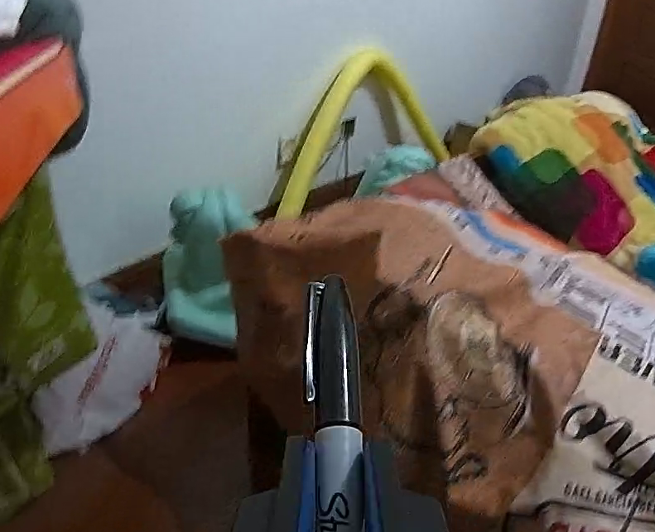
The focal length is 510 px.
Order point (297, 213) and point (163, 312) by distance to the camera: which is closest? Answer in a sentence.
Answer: Between point (163, 312) and point (297, 213), the nearer to the camera turns out to be point (163, 312).
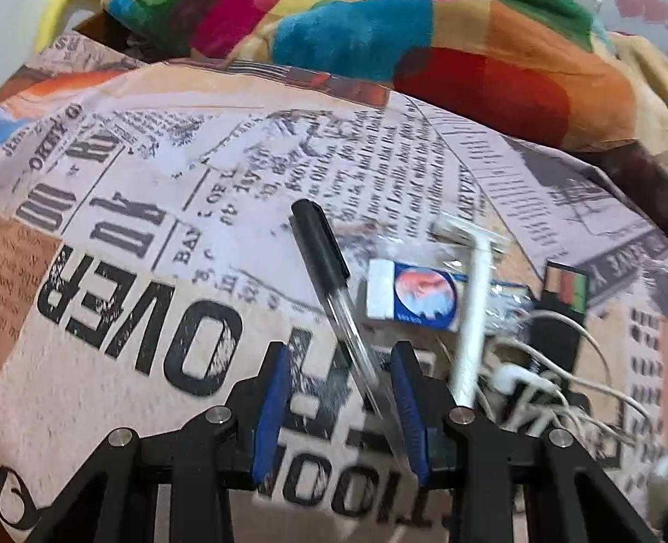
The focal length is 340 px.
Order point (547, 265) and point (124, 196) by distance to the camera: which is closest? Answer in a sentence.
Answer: Between point (124, 196) and point (547, 265), the nearer to the camera turns out to be point (547, 265).
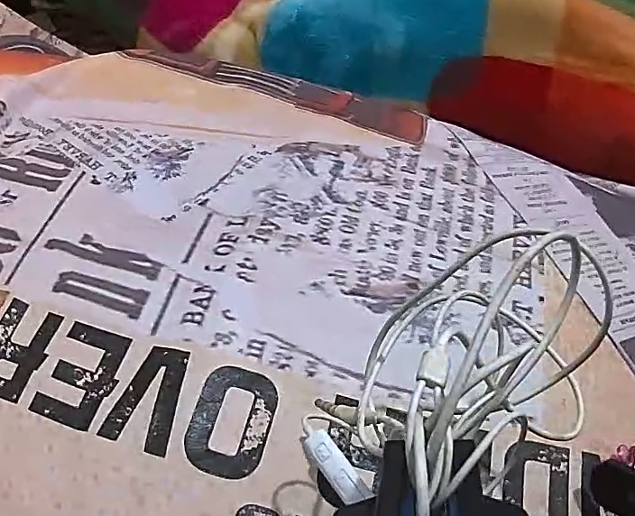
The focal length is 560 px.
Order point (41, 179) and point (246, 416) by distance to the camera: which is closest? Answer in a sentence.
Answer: Between point (246, 416) and point (41, 179), the nearer to the camera turns out to be point (246, 416).
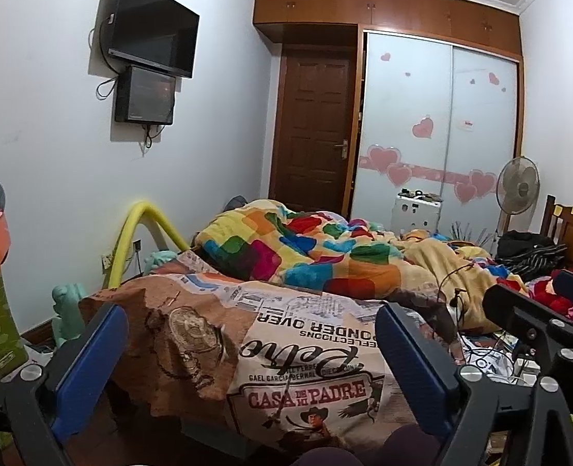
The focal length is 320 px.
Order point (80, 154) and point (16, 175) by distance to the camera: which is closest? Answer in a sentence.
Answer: Between point (16, 175) and point (80, 154), the nearer to the camera turns out to be point (16, 175).
